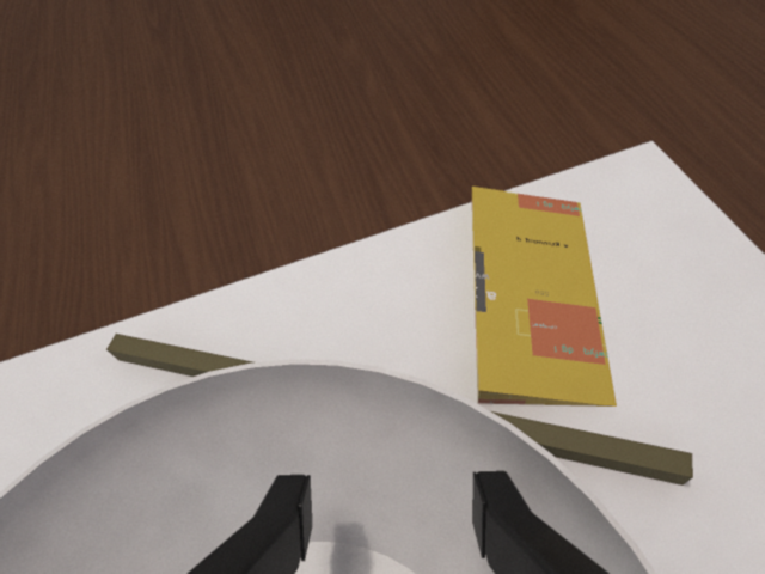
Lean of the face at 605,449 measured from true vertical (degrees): 90
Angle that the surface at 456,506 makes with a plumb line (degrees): 41
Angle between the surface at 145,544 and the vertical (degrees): 46
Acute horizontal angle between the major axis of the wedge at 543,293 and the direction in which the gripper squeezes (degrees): 85
